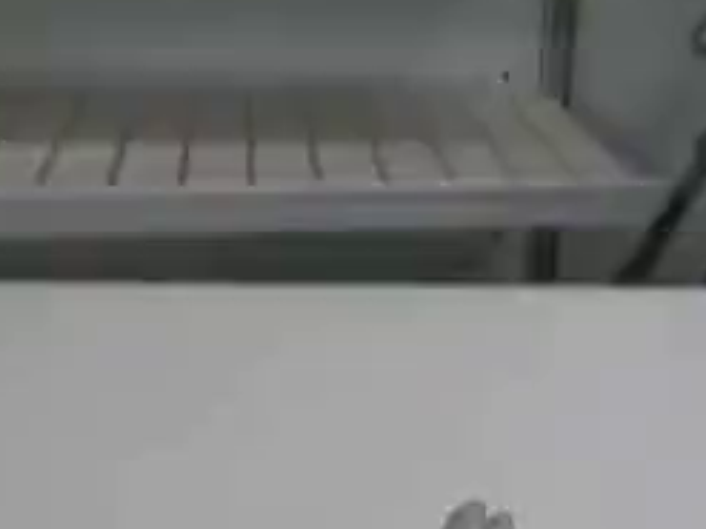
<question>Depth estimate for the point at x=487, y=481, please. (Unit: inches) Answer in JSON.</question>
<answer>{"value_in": 12.9}</answer>
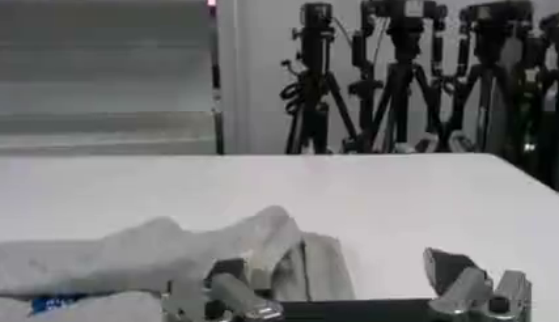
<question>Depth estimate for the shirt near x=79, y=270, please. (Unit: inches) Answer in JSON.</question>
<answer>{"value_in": 14.2}</answer>
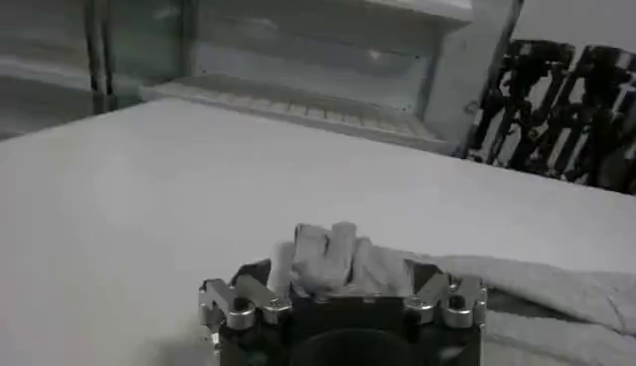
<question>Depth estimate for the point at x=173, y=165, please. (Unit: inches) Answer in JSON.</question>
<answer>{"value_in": 14.9}</answer>
